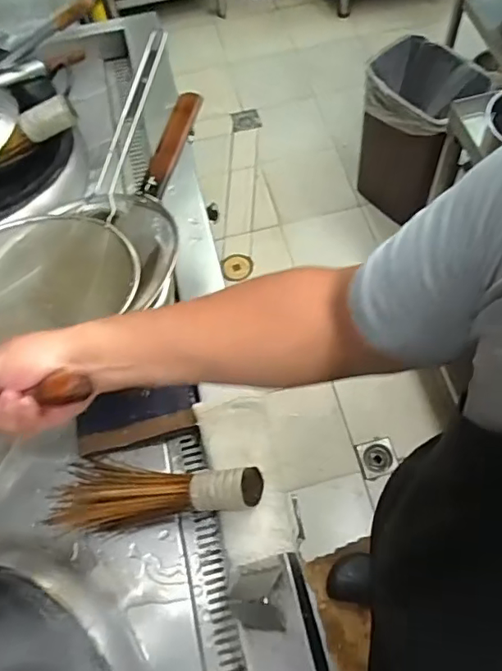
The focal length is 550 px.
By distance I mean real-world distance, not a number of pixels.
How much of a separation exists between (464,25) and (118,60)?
1172 millimetres

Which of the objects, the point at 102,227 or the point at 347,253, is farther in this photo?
the point at 347,253

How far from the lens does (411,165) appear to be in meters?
1.58

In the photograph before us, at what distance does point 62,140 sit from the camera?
1.00 meters

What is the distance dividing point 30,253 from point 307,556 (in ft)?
3.37

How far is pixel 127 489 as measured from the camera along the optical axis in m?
0.75

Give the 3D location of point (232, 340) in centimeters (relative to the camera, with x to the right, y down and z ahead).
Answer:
(-1.5, 0.4, 47.8)

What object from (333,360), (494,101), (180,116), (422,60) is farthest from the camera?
(422,60)

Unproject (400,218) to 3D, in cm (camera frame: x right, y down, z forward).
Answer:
(50.2, -39.2, 179.1)

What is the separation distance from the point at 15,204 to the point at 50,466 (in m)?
0.45

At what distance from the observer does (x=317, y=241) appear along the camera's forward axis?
6.069 ft

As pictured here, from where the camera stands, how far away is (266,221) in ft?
6.77

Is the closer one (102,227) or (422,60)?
(102,227)

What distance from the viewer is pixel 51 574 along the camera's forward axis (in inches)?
28.56

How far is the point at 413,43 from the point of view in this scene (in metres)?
1.52

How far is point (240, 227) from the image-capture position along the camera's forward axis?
204.5cm

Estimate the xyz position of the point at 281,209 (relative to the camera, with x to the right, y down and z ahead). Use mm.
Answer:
(120, -484, 2080)

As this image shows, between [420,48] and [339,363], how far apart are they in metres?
1.39

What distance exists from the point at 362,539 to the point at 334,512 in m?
0.10

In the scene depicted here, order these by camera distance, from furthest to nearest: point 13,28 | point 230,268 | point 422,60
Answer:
point 230,268
point 422,60
point 13,28

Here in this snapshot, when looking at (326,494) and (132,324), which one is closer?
(132,324)

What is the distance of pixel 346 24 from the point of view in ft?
7.61

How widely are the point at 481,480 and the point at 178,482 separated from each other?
19.55 inches
